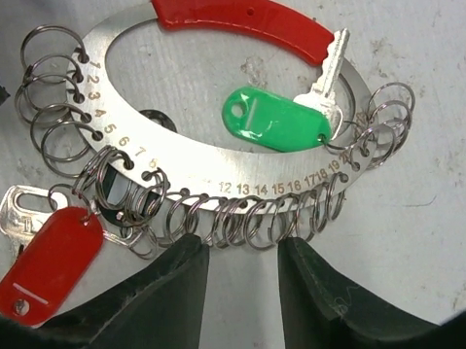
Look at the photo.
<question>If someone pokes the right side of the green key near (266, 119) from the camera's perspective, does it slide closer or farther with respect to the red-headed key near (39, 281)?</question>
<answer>Closer.</answer>
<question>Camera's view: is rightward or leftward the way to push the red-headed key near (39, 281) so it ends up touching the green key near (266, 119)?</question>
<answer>Rightward.</answer>
